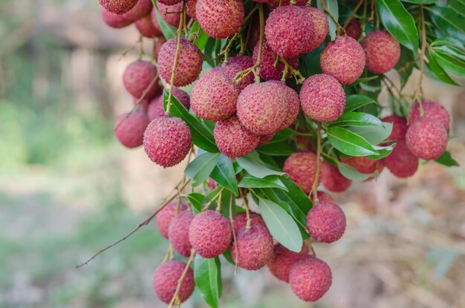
Input: Checking: how far is the green leaf located at (x=193, y=125) from my camera right now?
Options: 161 cm | 32 cm | 55 cm | 94 cm
Output: 55 cm
Input: If I drew a straight line from the red lychee located at (x=167, y=141) to the lychee fruit located at (x=261, y=107), how long would it be?
Options: 1 cm | 7 cm | 2 cm | 4 cm
Output: 7 cm
Input: What's the depth of the red lychee located at (x=167, y=141) in this frame?
Options: 34 cm | 51 cm | 23 cm | 77 cm
Output: 51 cm
Input: From this vantage point, how far off is the lychee fruit located at (x=261, y=107)?
Options: 79 cm | 30 cm | 128 cm | 48 cm
Output: 48 cm
Input: How far into the scene is the spot at (x=277, y=107), counting from the camera?
Options: 97 cm | 192 cm | 49 cm | 377 cm
Output: 49 cm
Input: How far off is the spot at (x=223, y=166) from whoever took this picture?
Options: 79 cm | 55 cm
Output: 55 cm
Input: From this vantage point, how far off is the spot at (x=158, y=140)?
Options: 92 cm | 51 cm
Output: 51 cm
